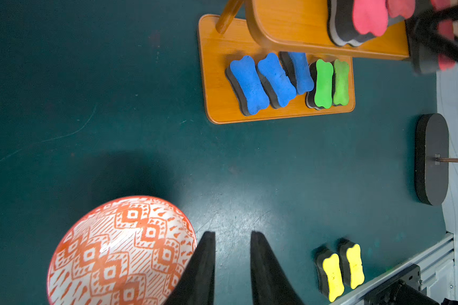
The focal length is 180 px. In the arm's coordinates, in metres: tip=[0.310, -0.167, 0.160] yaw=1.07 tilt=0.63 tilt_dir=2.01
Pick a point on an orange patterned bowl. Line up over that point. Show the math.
Orange patterned bowl: pixel (122, 255)
Spot straight below the gripper: (188, 186)
Offset right in the image ≈ -0.071 m
Offset up in the image ≈ -0.063 m
Image right, in the arm's axes = (cos(yaw), sin(yaw)) = (cos(1.07), sin(1.07)) = (0.480, 0.877)
Image up, in the arm's axes = (-sin(yaw), cos(yaw)) = (-0.877, 0.480)
Move = offset right · image right + offset up · image up = -0.071 · (0.480, 0.877) + (-0.063) · (-0.877, 0.480) = (0.021, -0.093) m
Target = tip + move = (0.310, -0.167) + (0.021, -0.093) = (0.331, -0.260) m
Distance to move = √(0.021² + (-0.093)²) = 0.095 m
Lined up before moving (within 0.02 m)? 0.095 ≥ 0.02, so no
